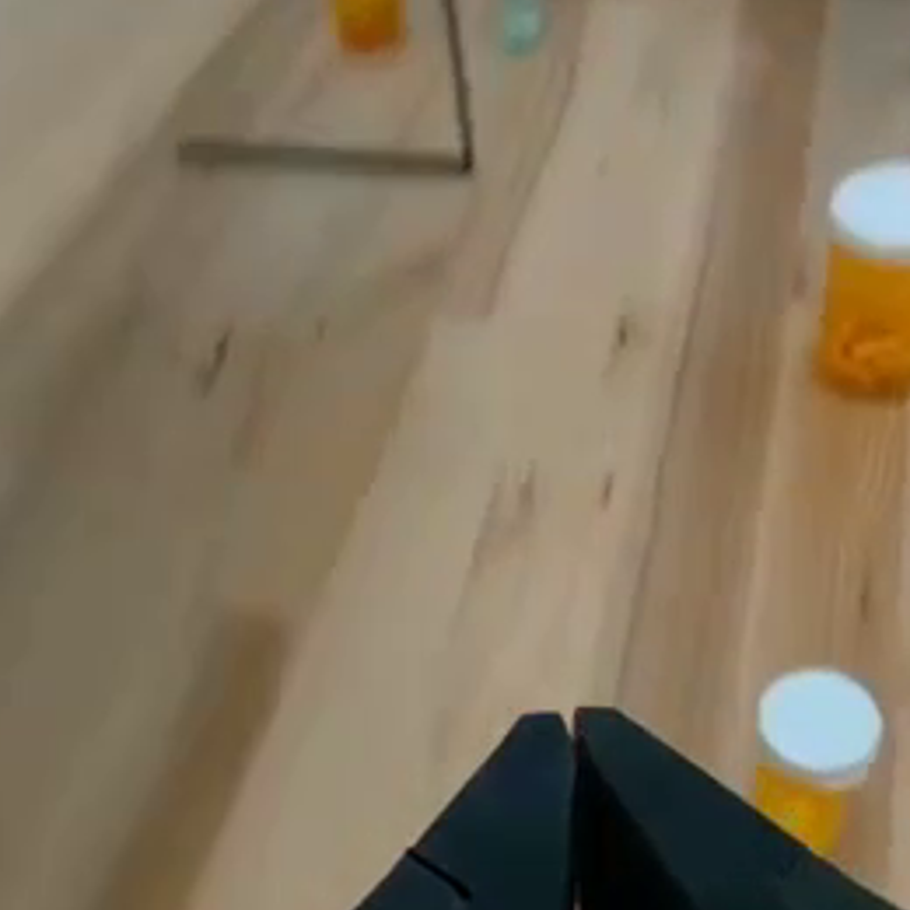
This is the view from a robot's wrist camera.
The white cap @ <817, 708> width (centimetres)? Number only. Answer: 3
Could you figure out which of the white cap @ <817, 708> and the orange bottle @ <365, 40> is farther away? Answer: orange bottle
